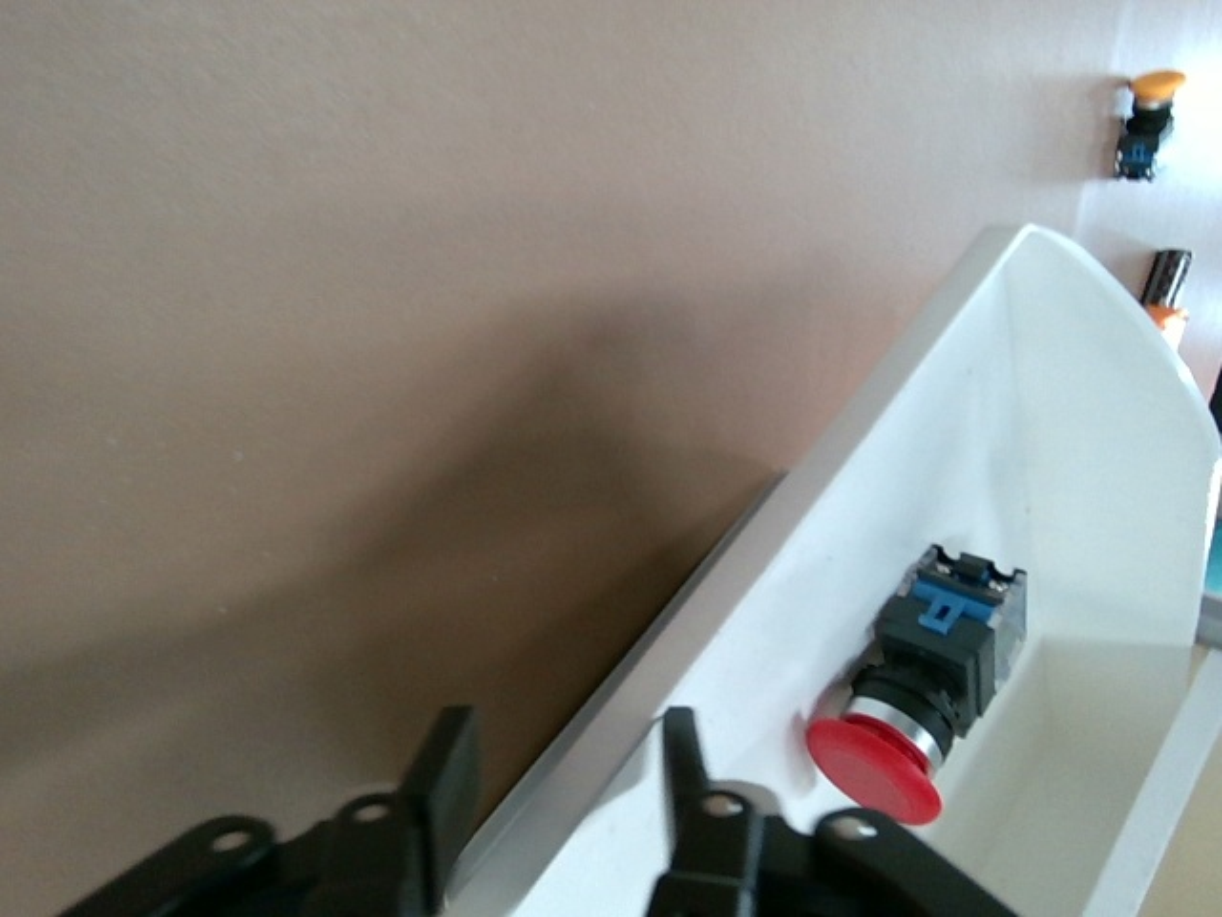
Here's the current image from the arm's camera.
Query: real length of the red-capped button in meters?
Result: 0.041 metres.
